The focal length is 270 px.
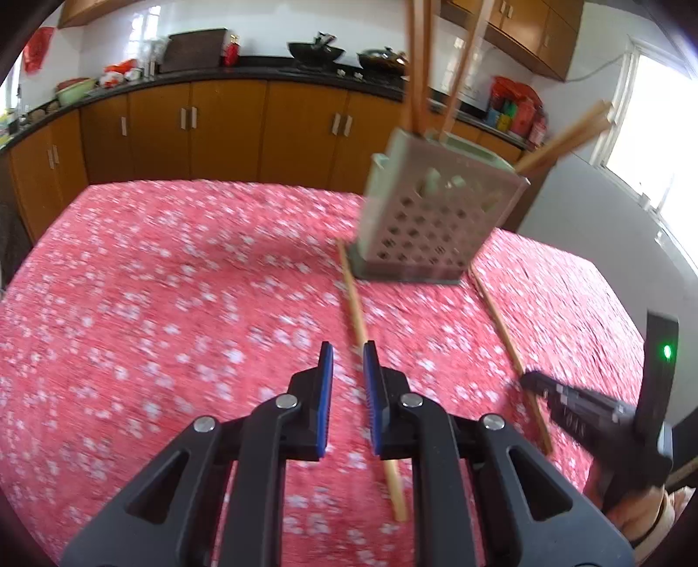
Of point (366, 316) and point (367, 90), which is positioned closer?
point (366, 316)

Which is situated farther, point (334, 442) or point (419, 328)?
point (419, 328)

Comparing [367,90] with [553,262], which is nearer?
[553,262]

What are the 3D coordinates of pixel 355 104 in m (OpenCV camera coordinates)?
(0.034, -0.864, 1.080)

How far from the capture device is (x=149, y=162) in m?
1.031

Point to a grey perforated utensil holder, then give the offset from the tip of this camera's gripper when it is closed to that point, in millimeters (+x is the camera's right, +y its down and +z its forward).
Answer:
(432, 218), offset (72, -91, 86)

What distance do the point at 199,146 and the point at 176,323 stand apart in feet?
4.270

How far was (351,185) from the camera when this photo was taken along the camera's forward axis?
4.645 feet

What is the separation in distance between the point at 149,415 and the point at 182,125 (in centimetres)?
138.2

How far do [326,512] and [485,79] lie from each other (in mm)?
2421

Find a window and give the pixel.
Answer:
(655, 131)

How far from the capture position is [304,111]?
1063 millimetres

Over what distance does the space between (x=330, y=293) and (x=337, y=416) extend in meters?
0.109

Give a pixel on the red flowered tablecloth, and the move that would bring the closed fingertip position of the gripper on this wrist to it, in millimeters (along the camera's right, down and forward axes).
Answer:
[174, 284], offset (-152, -35, 69)

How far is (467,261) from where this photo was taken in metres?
0.267

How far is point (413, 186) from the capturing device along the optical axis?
19.0cm

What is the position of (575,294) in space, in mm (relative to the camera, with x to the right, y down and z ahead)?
(433, 19, 376)

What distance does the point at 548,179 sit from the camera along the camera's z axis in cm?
148.6

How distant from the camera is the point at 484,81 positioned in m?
1.430

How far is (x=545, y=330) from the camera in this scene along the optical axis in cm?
27.3
